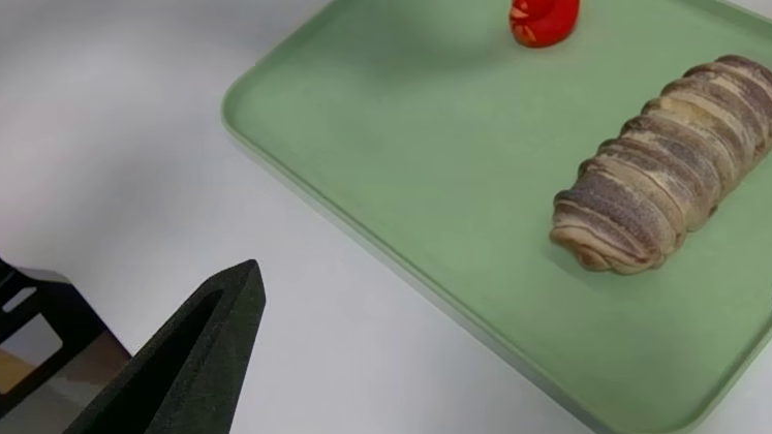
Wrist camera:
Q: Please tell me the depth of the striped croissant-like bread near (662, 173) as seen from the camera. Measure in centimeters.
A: 33.7
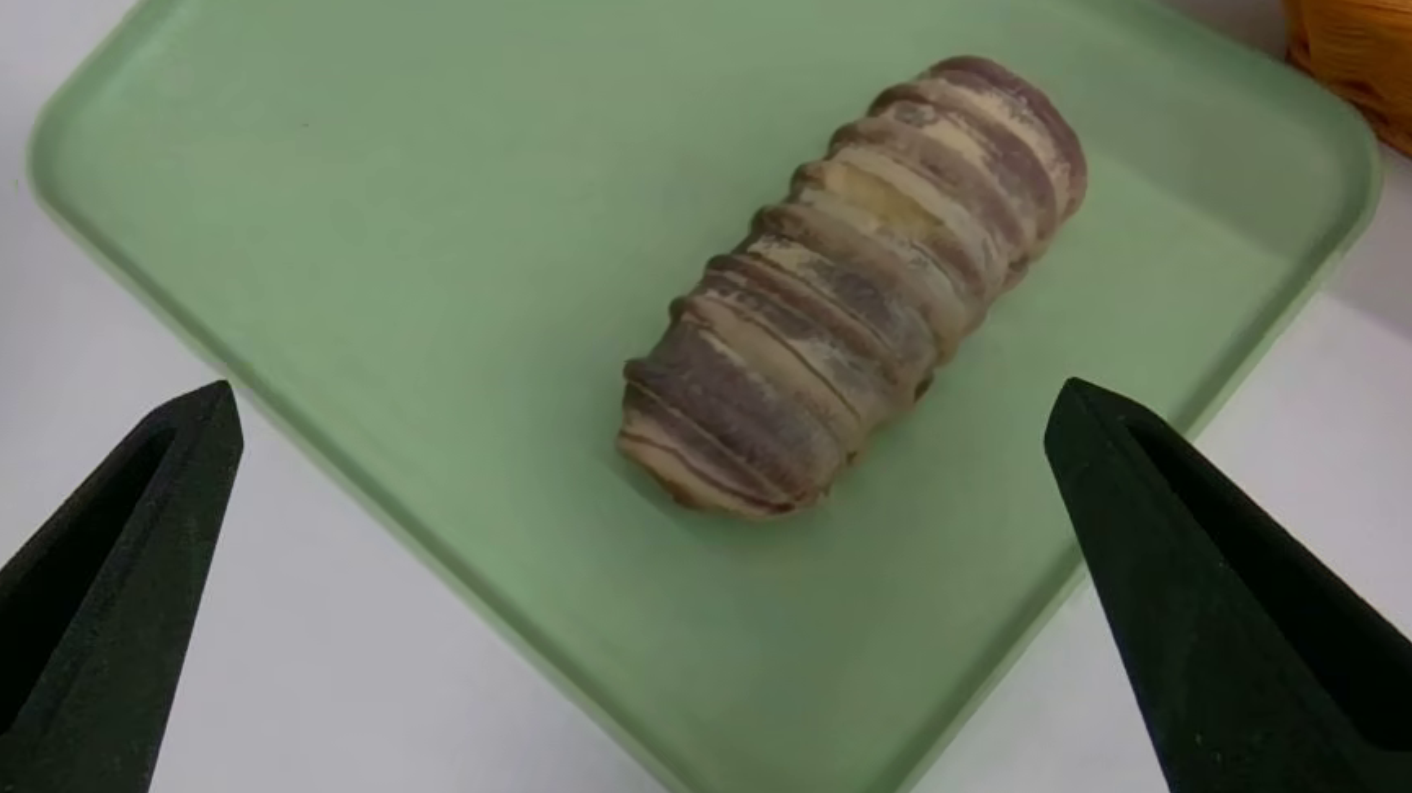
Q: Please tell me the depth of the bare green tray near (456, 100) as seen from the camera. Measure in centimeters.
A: 37.0
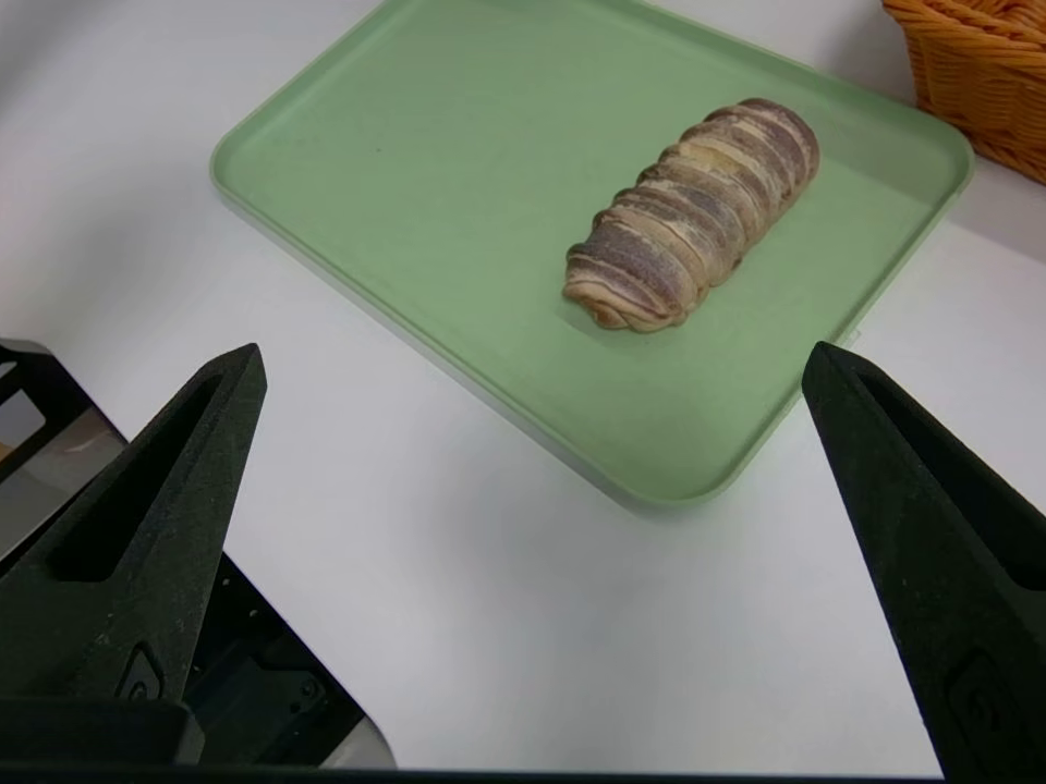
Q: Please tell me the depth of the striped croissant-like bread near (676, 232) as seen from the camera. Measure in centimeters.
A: 33.1
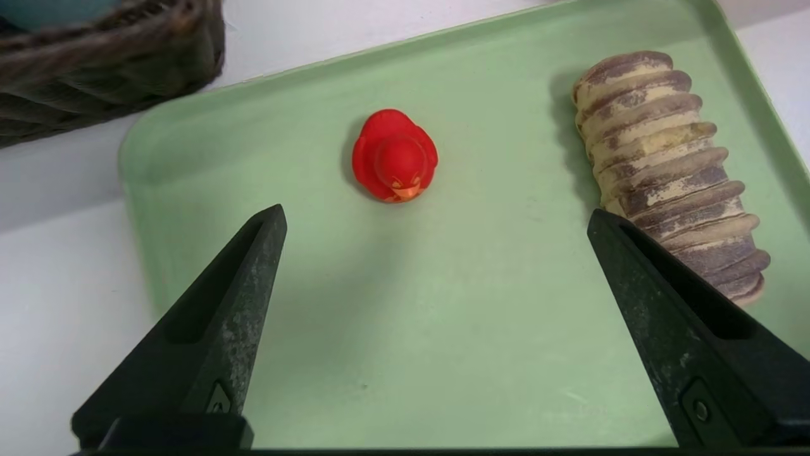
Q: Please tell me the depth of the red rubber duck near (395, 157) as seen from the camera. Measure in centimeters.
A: 19.9
